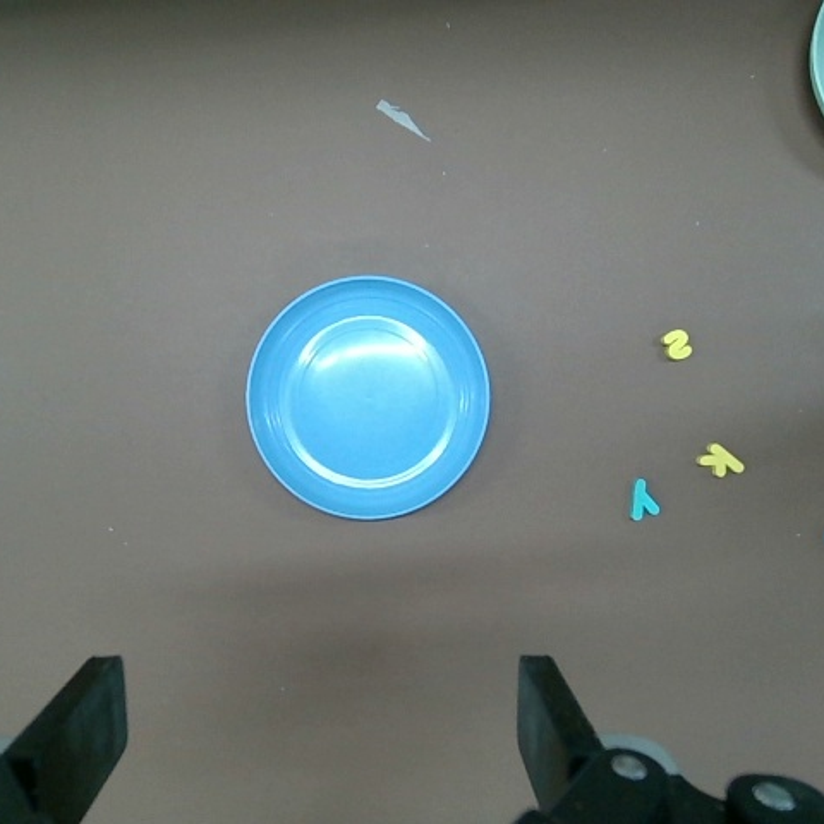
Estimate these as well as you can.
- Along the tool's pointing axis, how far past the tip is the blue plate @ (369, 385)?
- 15.7 inches
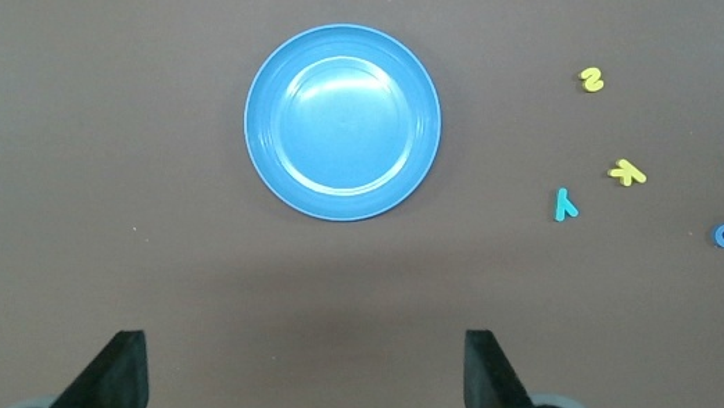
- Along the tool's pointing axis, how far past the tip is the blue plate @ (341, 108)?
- 15.7 inches
